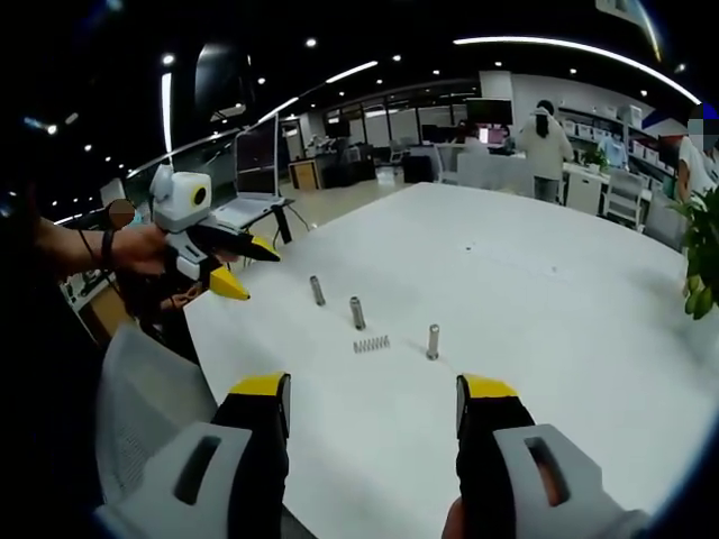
Question: Looking from the camera, how much further away is the point at (343, 85) than the point at (416, 209)? [centimetres] Roughly is fine. Answer in JSON.
Answer: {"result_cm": 385}

Question: Range to the point at (525, 349)? [centimetres] Roughly is fine. Answer in JSON.
Answer: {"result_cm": 27}

Question: What's the range from the camera to the point at (438, 256)? [centimetres] Roughly is fine. Answer in JSON.
Answer: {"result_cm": 52}

Question: The point at (343, 186) is how far from the camera? [centimetres] Roughly is fine. Answer in JSON.
Answer: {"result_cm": 489}

Question: Check if the point at (217, 363) is closer to camera than the point at (210, 318). Answer in JSON.
Answer: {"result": true}

